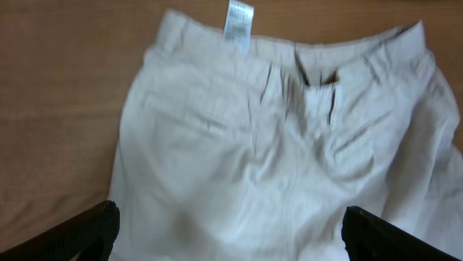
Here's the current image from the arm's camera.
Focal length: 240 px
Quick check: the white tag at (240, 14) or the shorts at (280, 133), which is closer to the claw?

shorts

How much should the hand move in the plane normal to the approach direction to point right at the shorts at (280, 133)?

right: 6.6 cm and down: 7.3 cm

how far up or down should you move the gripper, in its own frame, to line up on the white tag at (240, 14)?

up: 7.5 cm

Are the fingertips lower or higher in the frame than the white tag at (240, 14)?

lower

